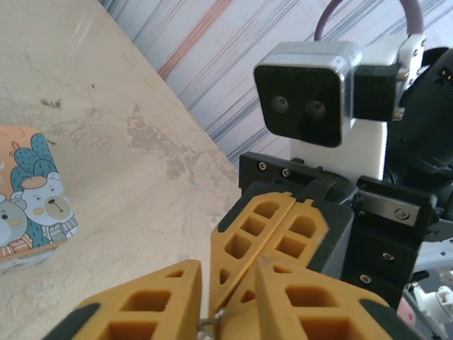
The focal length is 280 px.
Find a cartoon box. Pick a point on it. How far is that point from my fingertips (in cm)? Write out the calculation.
Where the fingertips would meet: pixel (226, 268), depth ≈ 9.4 cm
Cartoon box: pixel (38, 221), depth ≈ 24.5 cm
Ahead = object depth − fingertip depth = 24.5 − 9.4 = 15.1 cm
Right of the fingertips ≈ -16.7 cm
Down from the fingertips ≈ 1.3 cm
Total distance = √(ahead² + right² + down²) = √(15.1² + (-16.7)² + 1.3²) = 22.6 cm
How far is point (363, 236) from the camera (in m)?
0.14
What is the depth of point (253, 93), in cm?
69.3
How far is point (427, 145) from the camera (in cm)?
16.9
